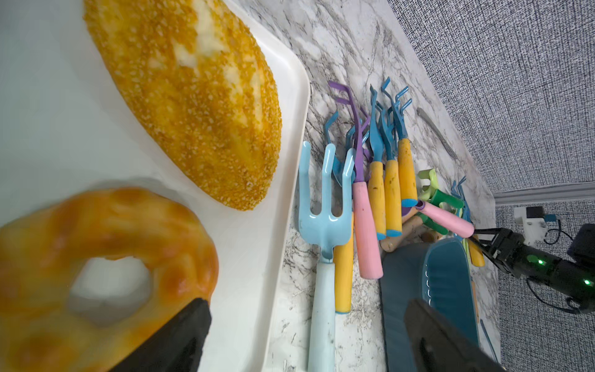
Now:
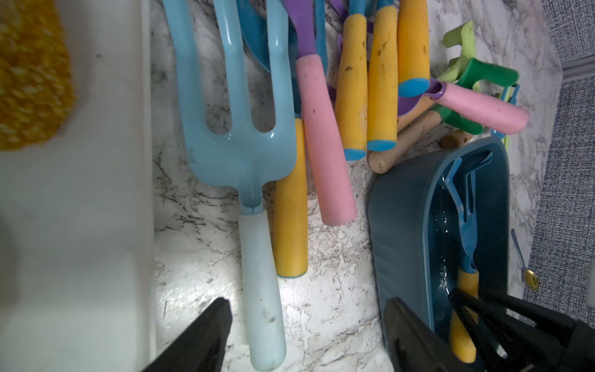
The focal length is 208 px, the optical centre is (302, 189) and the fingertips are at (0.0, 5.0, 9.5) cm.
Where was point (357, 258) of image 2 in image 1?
[373, 315]
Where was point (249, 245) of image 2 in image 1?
[324, 283]
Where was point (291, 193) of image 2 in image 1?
[346, 255]
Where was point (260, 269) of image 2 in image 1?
[329, 300]
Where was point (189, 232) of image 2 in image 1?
[287, 271]
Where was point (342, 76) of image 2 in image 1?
[371, 191]
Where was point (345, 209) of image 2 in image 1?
[375, 269]
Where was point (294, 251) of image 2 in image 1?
[344, 294]
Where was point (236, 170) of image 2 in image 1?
[321, 235]
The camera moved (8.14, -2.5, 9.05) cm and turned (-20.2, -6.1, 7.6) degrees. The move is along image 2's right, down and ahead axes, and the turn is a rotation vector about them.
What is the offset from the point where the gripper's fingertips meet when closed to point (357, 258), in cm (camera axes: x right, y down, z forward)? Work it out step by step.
Same point in image 1: (373, 315)
Lens distortion: small
With the camera's turn undone = (373, 315) rotated by (20.2, 6.1, -7.6) degrees = (398, 222)
Parallax in x = 398 − 357 = 41 px
Pixels from centre = 398 − 302 = 96 px
Depth = (focal length × move right − pixels from centre × move ahead) / parallax = (208 × 8.14 − 96 × 9.05) / 41 = (1693.12 − 868.8) / 41 = 824.32 / 41 = 20.1 cm
Right of the camera ≈ 5.3 cm
Down from the camera ≈ 6.2 cm
From the fingertips = (right, down, depth) − fingertips = (5.3, 6.2, 20.1) − (0.0, 5.0, 9.5) = (5.3, 1.2, 10.6) cm
Between the fingers? no
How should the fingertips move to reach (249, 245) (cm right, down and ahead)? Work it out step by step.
Same point in image 1: (324, 283)
Lens distortion: small
With the camera's turn undone = (324, 283) rotated by (20.2, 6.1, -7.6) degrees = (351, 200)
Parallax in x = 351 − 249 = 102 px
Pixels from centre = 351 − 302 = 49 px
Depth = (focal length × move right − pixels from centre × move ahead) / parallax = (208 × 8.14 − 49 × 9.05) / 102 = (1693.12 − 443.45) / 102 = 1249.67 / 102 = 12.3 cm
Right of the camera ≈ -3.2 cm
Down from the camera ≈ 3.1 cm
From the fingertips = (right, down, depth) − fingertips = (-3.2, 3.1, 12.3) − (0.0, 5.0, 9.5) = (-3.2, -1.9, 2.8) cm
Between the fingers? no
